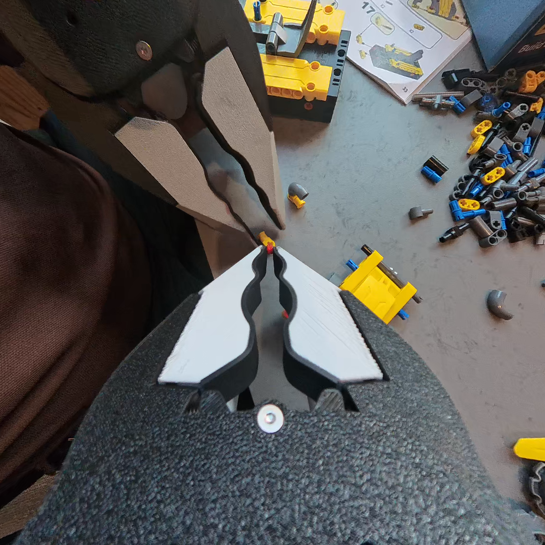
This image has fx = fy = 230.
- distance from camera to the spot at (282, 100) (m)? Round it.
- 0.18 m
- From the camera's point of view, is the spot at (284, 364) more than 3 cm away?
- Yes
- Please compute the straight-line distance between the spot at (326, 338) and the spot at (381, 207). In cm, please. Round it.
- 14 cm
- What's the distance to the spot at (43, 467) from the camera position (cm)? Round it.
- 24 cm
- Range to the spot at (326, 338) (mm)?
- 76 mm
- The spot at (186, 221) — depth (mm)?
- 320 mm
